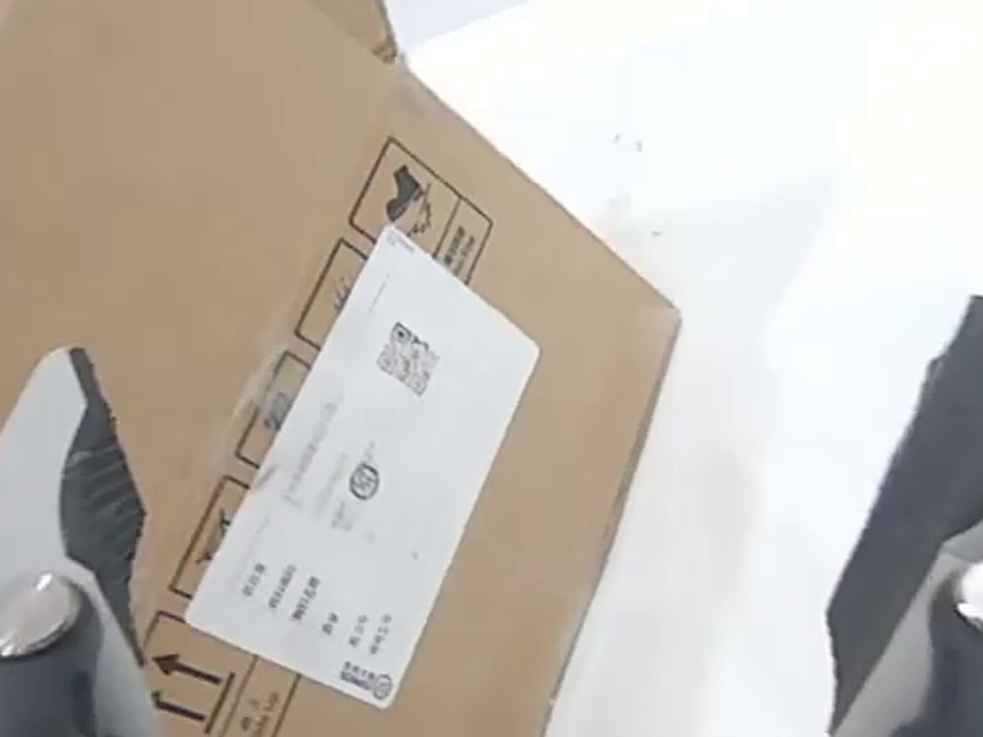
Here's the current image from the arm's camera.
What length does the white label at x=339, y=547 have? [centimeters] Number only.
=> 12.9
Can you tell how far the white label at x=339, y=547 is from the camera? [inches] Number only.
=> 11.1
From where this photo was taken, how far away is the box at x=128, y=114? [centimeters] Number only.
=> 24.5
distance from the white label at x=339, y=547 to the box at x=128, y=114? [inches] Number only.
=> 5.3
